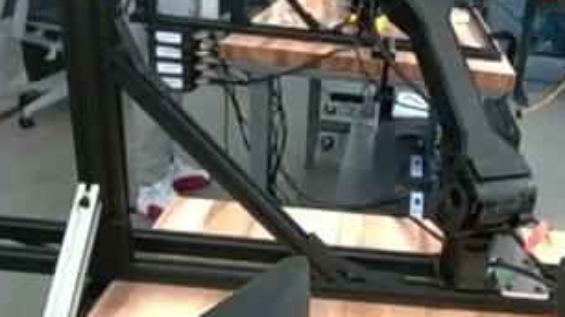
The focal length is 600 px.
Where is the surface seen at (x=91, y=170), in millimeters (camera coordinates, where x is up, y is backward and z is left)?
(-12, -594, 172)

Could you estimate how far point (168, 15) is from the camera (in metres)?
1.827

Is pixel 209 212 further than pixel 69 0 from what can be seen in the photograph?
Yes

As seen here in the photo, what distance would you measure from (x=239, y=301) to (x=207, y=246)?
0.593 metres

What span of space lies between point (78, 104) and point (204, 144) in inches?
4.38

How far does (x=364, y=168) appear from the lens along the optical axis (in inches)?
98.73

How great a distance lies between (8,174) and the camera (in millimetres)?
2784

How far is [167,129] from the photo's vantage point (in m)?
0.571

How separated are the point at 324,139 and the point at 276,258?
2181mm

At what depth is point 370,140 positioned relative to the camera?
2731 mm

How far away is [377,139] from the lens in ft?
8.939

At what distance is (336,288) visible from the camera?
60.4cm

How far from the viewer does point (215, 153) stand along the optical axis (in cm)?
57.3

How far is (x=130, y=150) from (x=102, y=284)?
0.462ft

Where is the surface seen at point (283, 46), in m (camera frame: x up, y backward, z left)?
(0.298, -1.651, -0.010)

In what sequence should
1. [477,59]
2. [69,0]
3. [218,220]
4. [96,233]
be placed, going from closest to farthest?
[69,0] < [96,233] < [218,220] < [477,59]

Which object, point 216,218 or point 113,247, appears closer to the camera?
point 113,247

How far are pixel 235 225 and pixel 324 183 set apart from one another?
1.713 meters

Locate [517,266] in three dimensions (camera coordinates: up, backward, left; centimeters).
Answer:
(-11.2, -59.3, -24.5)

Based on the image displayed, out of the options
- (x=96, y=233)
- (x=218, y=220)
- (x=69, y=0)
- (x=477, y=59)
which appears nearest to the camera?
(x=69, y=0)

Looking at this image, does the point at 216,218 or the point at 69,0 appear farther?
the point at 216,218

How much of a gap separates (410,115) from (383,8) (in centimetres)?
201.4

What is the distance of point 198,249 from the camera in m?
0.670
